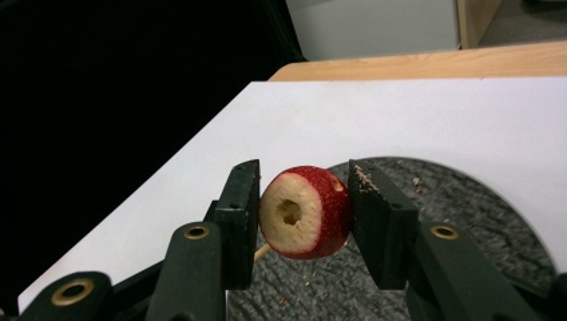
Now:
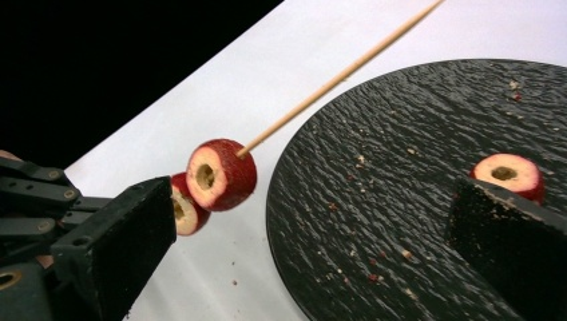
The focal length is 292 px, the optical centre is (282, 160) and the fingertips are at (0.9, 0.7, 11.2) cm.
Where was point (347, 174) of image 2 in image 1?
[294, 268]
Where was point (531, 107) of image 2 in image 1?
[428, 199]
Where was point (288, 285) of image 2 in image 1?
out of view
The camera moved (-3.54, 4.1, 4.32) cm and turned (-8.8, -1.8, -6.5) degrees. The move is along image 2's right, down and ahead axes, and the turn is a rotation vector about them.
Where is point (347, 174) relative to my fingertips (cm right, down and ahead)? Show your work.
In image 1: (294, 268)
Lens distortion: small
Corrected for the turn = (294, 268) rotated by (8.8, 1.8, 6.5) degrees = (293, 221)
Shift in x = 293 − 347 = -54 px
Pixels from centre = 293 − 282 = 11 px
Depth = (focal length × move right − pixels from centre × move ahead) ÷ shift = (292 × (-3.54) − 11 × 4.32) ÷ (-54) = (-1033.68 − 47.52) ÷ (-54) = -1081.2 ÷ (-54) = 20.0 cm
Right of the camera = (x − centre x) × depth ÷ focal length = (347 − 282) × 20.0 ÷ 292 = 4.5 cm
Down from the camera = (y − centre y) × depth ÷ focal length = (174 − 160) × 20.0 ÷ 292 = 1.0 cm
From the fingertips = (right, down, depth) − fingertips = (4.5, 1.0, 20.0) − (0.9, 0.7, 11.2) = (3.6, 0.3, 8.8) cm
If I closed now, would that point be between the fingertips? no
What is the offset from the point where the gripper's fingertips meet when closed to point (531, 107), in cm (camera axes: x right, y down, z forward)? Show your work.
In image 1: (428, 199)
Lens distortion: small
Corrected for the turn = (428, 199) rotated by (8.8, 1.8, 6.5) degrees = (435, 171)
Shift in x = 435 − 531 = -96 px
Pixels from centre = 435 − 282 = 153 px
Depth = (focal length × move right − pixels from centre × move ahead) ÷ shift = (292 × (-3.54) − 153 × 4.32) ÷ (-96) = (-1033.68 − 660.96) ÷ (-96) = -1694.64 ÷ (-96) = 17.7 cm
Right of the camera ≈ 15.3 cm
Down from the camera ≈ -3.2 cm
From the fingertips = (right, down, depth) − fingertips = (15.3, -3.2, 17.7) − (0.9, 0.7, 11.2) = (14.4, -3.9, 6.5) cm
If I closed now, would that point be between the fingertips? no
